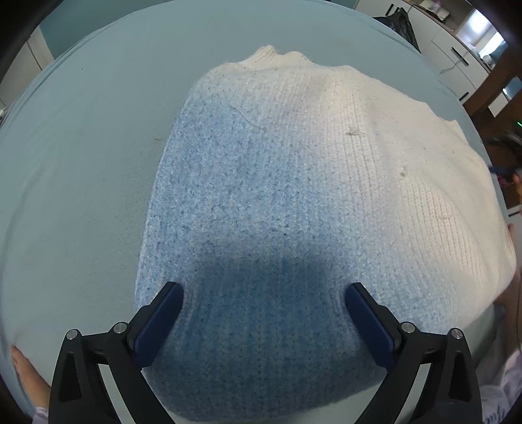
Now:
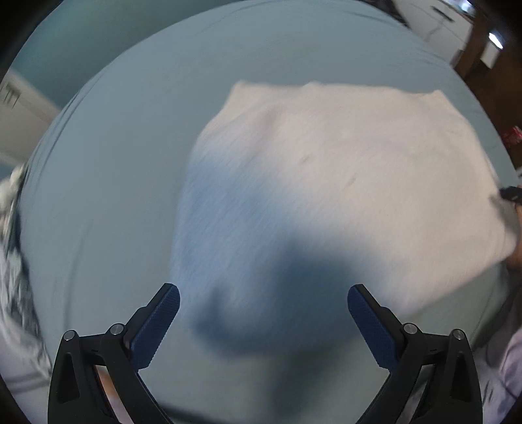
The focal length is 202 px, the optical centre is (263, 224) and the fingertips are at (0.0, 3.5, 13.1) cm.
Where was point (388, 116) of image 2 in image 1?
[421, 124]
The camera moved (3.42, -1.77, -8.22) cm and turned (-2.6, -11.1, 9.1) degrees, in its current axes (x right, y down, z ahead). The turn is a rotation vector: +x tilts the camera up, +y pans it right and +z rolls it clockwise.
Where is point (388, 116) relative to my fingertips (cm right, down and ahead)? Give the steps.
Same point in image 1: (421, 124)
Lens distortion: too large to triangulate
Depth ≈ 20.2 cm
Right of the camera ≈ 16.7 cm
Down from the camera ≈ -14.4 cm
From the fingertips = (right, down, depth) − fingertips = (16.7, -14.4, 20.2) − (0.0, 3.5, 13.1) = (16.7, -17.9, 7.1) cm
Is that point where the fingertips would close? no
